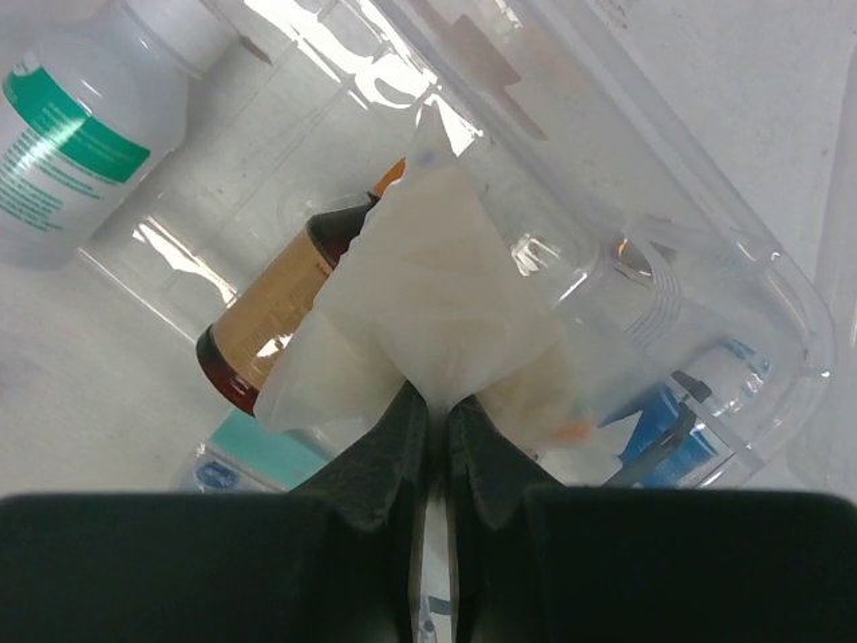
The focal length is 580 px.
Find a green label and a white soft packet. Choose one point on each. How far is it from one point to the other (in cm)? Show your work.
Green label: at (54, 135), depth ≈ 16.4 cm
White soft packet: at (446, 295), depth ≈ 13.1 cm
Gap in the image plane ≈ 12.1 cm
Depth gap = 16.4 - 13.1 = 3.3 cm
Distance = sqrt(gap in the image plane^2 + depth gap^2) = sqrt(12.1^2 + 3.3^2) = 12.5 cm
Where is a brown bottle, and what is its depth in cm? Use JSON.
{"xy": [265, 322], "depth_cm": 18.3}
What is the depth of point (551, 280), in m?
0.239
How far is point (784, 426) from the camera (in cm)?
27.2
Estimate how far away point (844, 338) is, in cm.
26.0
